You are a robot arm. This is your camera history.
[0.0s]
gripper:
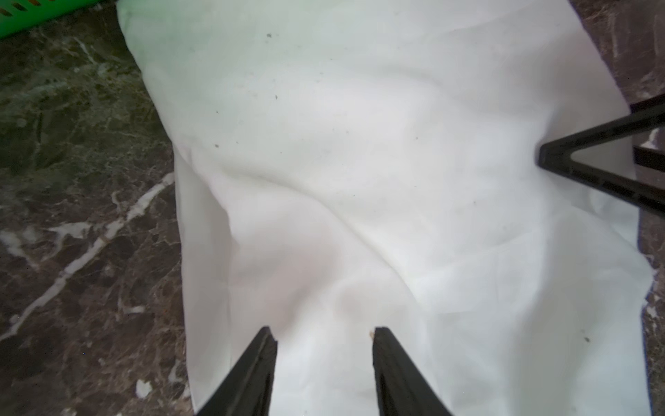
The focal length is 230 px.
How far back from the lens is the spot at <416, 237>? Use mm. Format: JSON {"estimate_mm": 152}
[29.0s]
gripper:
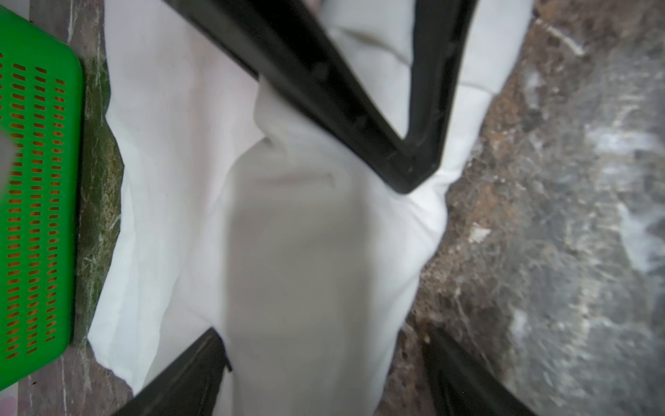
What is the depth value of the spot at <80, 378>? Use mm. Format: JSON {"estimate_mm": 242}
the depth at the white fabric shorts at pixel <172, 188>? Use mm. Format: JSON {"estimate_mm": 155}
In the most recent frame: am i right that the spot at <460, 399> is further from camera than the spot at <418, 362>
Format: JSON {"estimate": false}
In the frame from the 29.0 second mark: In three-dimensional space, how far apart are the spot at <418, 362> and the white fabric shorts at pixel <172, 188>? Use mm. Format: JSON {"estimate_mm": 169}
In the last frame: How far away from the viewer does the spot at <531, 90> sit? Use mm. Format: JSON {"estimate_mm": 82}
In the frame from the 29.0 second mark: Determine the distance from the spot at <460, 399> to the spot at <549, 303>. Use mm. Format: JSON {"estimate_mm": 43}
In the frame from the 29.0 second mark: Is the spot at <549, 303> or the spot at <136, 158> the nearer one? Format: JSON {"estimate": "spot at <549, 303>"}
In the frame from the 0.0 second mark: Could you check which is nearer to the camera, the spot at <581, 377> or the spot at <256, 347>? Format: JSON {"estimate": "spot at <256, 347>"}
